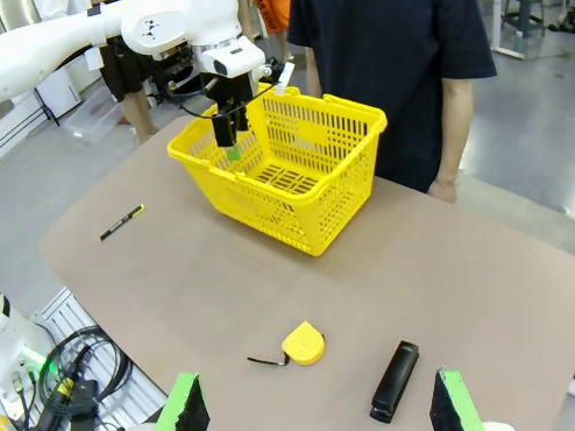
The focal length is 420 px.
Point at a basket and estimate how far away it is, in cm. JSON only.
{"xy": [289, 205], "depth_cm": 64.8}
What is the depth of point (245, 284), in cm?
76.1
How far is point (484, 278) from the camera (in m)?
0.683
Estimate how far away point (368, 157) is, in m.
0.707
